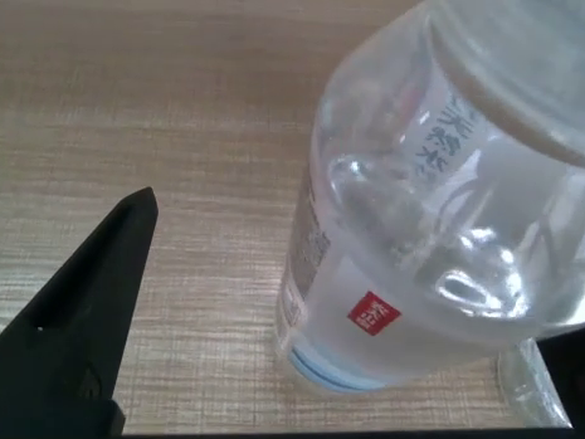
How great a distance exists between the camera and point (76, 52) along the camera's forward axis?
10.95 inches

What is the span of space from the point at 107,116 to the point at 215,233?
107 mm

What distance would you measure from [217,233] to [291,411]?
3.96 inches

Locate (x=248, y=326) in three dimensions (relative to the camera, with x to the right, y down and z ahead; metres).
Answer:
(-0.023, 0.055, 0.210)

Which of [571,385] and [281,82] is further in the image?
[281,82]

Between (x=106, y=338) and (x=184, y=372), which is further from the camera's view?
(x=184, y=372)

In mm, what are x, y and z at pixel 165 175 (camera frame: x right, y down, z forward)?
(-76, -26, 243)

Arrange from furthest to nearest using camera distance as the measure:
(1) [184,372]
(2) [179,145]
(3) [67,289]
(2) [179,145]
(1) [184,372]
(3) [67,289]

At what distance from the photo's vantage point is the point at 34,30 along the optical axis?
0.282m

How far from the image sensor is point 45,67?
0.879ft

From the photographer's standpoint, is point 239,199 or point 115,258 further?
point 239,199

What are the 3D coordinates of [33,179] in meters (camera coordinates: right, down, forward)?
(-0.148, -0.023, 0.230)

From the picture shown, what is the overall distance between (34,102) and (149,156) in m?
0.084

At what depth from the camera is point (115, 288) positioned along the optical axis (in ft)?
0.294

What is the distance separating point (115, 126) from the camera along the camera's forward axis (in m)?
0.254

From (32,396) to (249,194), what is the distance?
0.620 ft

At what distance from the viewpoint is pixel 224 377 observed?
0.197 meters

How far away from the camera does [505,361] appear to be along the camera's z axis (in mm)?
205

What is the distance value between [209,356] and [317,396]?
5.6cm

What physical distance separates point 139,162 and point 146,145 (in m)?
0.014

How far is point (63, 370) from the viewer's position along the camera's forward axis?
6.8 centimetres

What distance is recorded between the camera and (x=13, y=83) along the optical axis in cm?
25.8

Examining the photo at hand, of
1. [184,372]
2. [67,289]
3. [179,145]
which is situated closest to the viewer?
[67,289]
